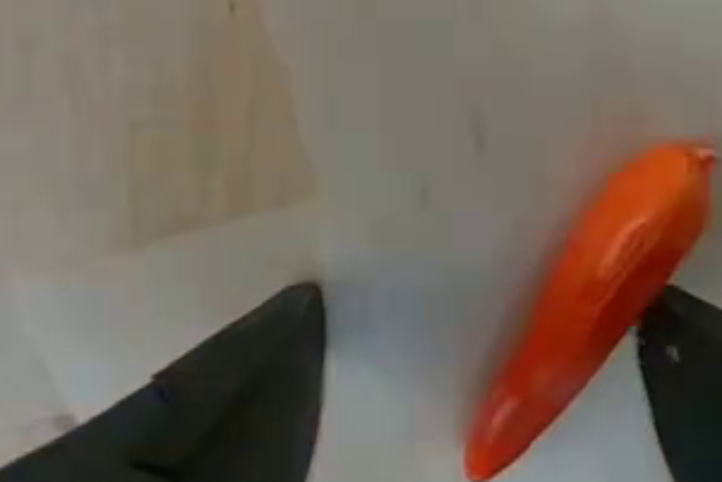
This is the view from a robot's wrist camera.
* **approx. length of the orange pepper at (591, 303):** 5.6 centimetres
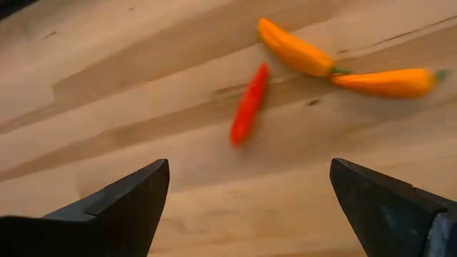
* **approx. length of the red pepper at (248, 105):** 5.9 centimetres
